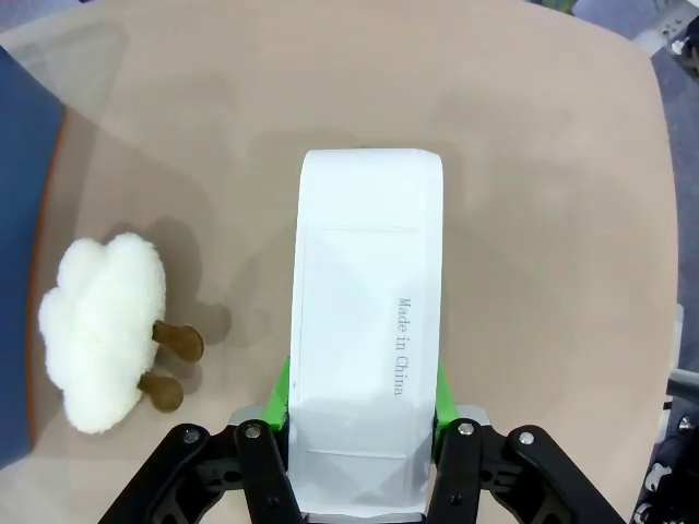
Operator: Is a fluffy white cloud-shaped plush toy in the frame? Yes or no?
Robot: yes
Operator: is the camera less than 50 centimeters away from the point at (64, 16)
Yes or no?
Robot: yes
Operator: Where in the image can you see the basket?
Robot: No basket in view, so I can't say.
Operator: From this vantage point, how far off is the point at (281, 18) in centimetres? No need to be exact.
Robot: 21 centimeters from the camera.
